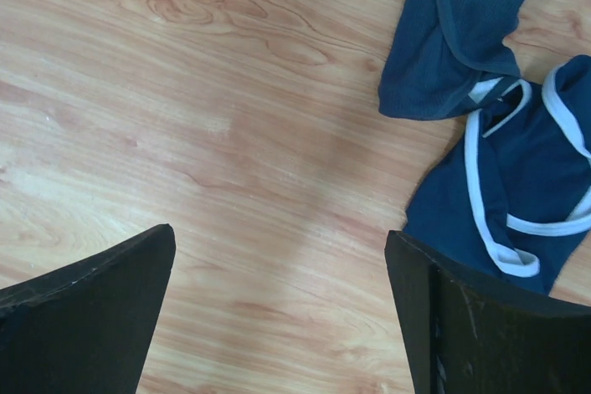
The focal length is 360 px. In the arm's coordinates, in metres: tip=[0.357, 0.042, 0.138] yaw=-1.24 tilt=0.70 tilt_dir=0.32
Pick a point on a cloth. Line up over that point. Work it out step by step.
Cloth: pixel (511, 199)
Where the gripper would land: (285, 186)
Offset right in the image ≈ 0.160 m
Offset up in the image ≈ -0.007 m
Image right, in the arm's axes = (cos(yaw), sin(yaw)) = (cos(-1.24), sin(-1.24)) = (0.325, -0.946)
Image up, in the arm's axes = (-sin(yaw), cos(yaw)) = (0.946, 0.325)
Move = offset right × image right + offset up × image up = 0.160 × (0.325, -0.946) + (-0.007) × (0.946, 0.325) = (0.045, -0.154) m
Target = tip + move = (0.357, 0.042) + (0.045, -0.154) = (0.402, -0.112) m
Length of the move = √(0.045² + (-0.154)²) = 0.160 m
Lined up before the move (within 0.02 m)? 0.160 ≥ 0.02, so no
